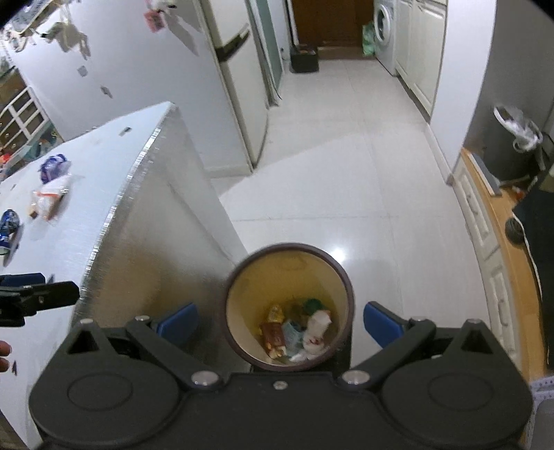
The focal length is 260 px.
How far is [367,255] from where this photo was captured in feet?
3.359

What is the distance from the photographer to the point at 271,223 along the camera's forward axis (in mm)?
1181

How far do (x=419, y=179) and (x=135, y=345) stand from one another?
4.581 feet

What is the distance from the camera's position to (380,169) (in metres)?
1.255

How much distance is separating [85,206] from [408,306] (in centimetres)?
102.3

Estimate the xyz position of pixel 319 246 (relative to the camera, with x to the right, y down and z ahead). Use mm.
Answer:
(150, 26, 1082)

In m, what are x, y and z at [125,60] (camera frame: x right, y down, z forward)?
(-0.681, -0.776, 0.747)

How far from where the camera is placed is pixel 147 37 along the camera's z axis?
677 millimetres

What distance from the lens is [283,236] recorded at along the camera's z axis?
1134 millimetres

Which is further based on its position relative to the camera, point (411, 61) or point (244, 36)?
point (411, 61)

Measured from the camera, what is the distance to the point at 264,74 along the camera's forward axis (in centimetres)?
147.1

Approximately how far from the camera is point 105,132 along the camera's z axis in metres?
0.461

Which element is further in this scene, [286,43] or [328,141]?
[286,43]

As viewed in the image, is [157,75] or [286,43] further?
[286,43]

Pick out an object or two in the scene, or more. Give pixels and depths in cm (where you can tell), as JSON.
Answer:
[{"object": "bin", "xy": [289, 308], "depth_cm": 67.7}, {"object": "blue-and-white wrapper", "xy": [52, 167]}]

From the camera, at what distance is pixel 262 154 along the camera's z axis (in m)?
1.442

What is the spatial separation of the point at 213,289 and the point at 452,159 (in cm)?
124.3

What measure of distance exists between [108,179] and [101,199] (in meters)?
0.043
